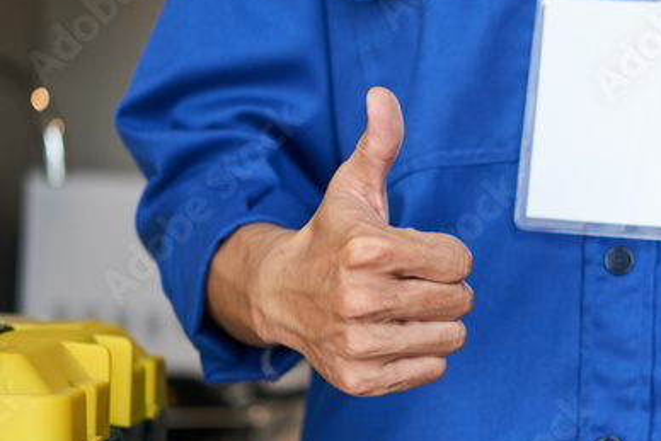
**Distance of the jacket cuff near (196, 274) relative to the spot at (643, 58) in m?**
0.3 m

**is the jacket cuff near (196, 274) closer than 3 m to the camera**
Yep

**How far from the camera would you say the jacket sleeve near (234, 70) is in m?**
1.5 m

**So how far away from us is the spot at (251, 50) in this picture in m?**
1.5 m

**The spot at (643, 58) is how far from the camera in m?**
1.4 m

**How far does the camera sit from the spot at (450, 2) in m?**
1.5 m

**Where along the depth axis is the spot at (598, 378), counting from the camera in m?**
1.4 m

